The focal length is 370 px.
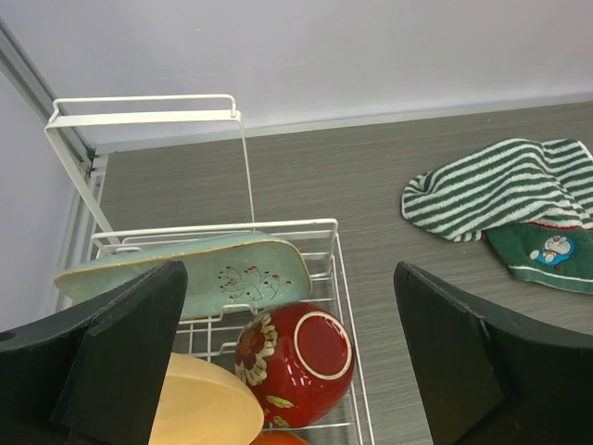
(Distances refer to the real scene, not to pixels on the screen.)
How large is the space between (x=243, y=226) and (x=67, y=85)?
39.7 cm

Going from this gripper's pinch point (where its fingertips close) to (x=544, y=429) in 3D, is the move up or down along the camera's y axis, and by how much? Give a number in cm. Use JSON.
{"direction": "down", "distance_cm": 1.9}

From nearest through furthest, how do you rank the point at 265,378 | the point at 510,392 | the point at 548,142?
the point at 510,392 → the point at 265,378 → the point at 548,142

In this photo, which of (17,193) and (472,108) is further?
(472,108)

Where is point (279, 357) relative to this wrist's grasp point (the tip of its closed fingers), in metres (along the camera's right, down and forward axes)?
(-0.012, 0.092, 0.151)

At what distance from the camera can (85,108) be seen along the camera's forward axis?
1.886ft

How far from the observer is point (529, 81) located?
0.654 meters

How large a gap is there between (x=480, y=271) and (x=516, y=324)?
1.486 ft

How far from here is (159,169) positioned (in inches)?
23.25

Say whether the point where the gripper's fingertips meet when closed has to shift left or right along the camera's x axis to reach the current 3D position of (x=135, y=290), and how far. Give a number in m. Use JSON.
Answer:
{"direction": "left", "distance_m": 0.044}

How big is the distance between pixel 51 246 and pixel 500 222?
62.3 cm

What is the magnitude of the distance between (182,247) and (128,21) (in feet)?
1.207

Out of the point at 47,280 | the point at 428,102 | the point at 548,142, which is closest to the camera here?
the point at 47,280

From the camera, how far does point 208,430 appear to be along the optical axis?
29.2cm

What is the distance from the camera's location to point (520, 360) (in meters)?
0.068

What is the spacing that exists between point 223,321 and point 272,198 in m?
0.204

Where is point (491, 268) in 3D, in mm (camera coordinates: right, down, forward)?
(263, 59, 489)

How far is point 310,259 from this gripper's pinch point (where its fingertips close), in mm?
306

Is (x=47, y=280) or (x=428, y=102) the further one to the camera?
(x=428, y=102)

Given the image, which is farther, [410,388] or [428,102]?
[428,102]

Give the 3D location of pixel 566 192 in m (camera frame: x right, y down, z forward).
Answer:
(0.376, -0.045, 0.502)

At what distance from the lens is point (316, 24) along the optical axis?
1.687 ft

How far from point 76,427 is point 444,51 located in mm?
661

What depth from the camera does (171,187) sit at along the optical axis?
57.0 cm

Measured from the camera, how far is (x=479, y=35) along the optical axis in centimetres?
56.4

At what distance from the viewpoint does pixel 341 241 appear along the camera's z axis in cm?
51.6

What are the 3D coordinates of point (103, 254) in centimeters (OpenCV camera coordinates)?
(-21.0, 3.3, 39.2)
